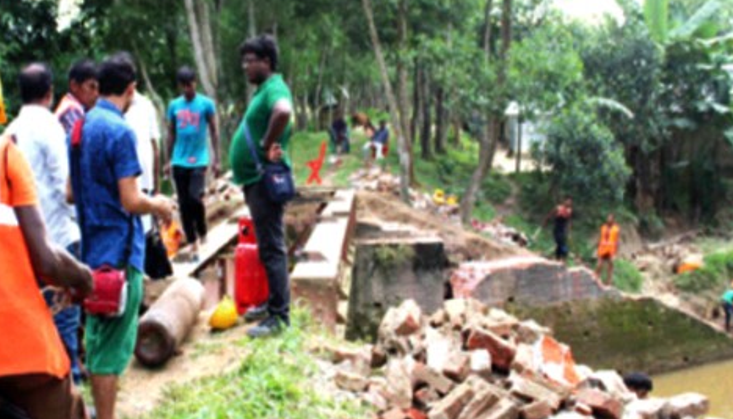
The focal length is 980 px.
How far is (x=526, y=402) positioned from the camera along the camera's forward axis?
211 inches

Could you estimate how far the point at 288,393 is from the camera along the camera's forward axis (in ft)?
17.5

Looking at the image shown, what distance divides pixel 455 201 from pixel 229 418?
68.3ft

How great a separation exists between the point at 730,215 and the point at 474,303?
2069cm

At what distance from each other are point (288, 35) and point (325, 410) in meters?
24.5

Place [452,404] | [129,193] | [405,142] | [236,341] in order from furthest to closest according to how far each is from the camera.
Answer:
1. [405,142]
2. [236,341]
3. [452,404]
4. [129,193]

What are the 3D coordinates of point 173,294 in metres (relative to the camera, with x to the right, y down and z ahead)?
(-1.34, 0.59, 6.81)

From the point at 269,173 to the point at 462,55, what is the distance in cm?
1560

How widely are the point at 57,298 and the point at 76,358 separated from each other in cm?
186

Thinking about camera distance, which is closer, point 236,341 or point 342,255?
point 236,341

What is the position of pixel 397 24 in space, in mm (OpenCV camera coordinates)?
(733, -4338, 23056)

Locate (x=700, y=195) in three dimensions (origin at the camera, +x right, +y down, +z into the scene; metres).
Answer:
(9.07, -0.38, 26.89)

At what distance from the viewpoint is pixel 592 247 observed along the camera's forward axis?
79.8 feet

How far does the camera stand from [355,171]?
26.0 meters

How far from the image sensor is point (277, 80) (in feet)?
19.8

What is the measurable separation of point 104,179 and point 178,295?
239 cm

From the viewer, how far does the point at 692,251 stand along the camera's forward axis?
2444 cm

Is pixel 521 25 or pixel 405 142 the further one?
pixel 521 25

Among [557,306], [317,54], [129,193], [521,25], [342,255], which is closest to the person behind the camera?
[129,193]

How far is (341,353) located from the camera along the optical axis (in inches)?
254

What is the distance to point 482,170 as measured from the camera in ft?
72.9

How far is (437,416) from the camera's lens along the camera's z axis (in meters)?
5.32

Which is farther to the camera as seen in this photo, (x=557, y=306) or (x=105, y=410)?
(x=557, y=306)
